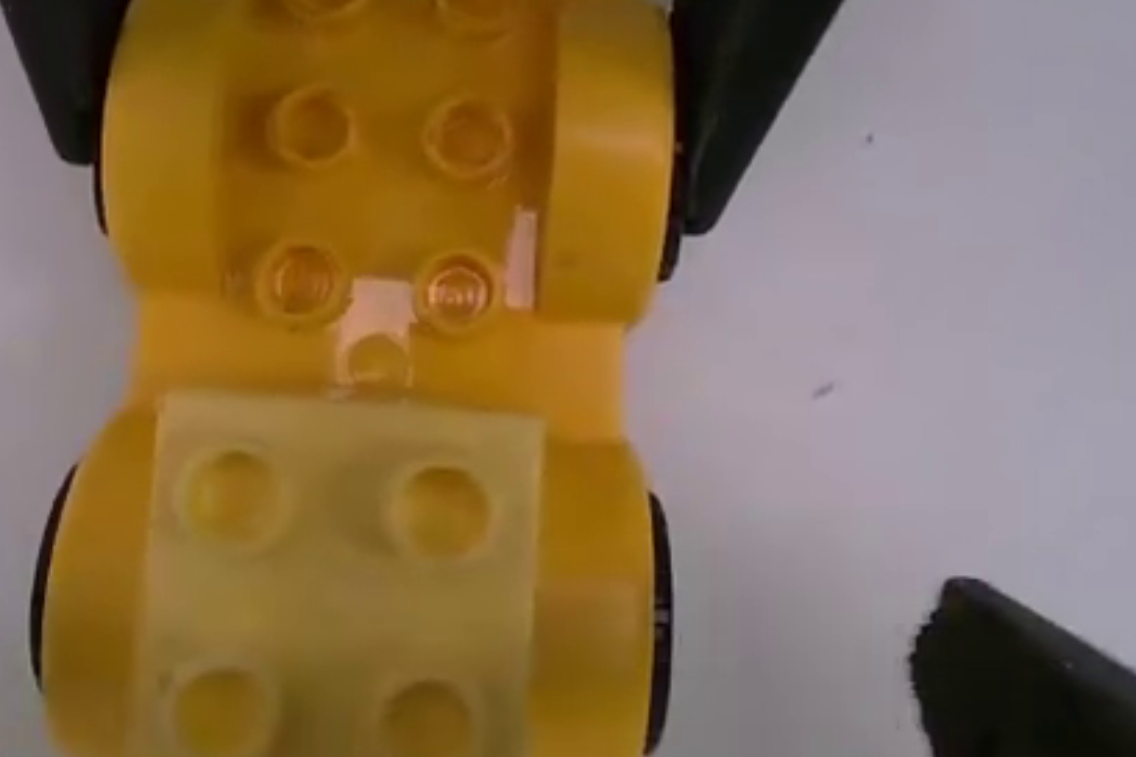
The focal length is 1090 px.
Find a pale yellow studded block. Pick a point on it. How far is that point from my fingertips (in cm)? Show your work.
Where the fingertips would meet: pixel (438, 638), depth ≈ 9.5 cm
Pale yellow studded block: pixel (343, 546), depth ≈ 9.0 cm
Ahead = object depth − fingertip depth = 9.0 − 9.5 = -0.5 cm
Right of the fingertips ≈ -0.8 cm
Down from the fingertips ≈ -0.9 cm
Straight-line distance = √(ahead² + right² + down²) = √((-0.5)² + (-0.8)² + (-0.9)²) = 1.3 cm
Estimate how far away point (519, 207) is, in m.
0.111
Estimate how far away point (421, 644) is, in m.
0.088
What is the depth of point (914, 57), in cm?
13.6
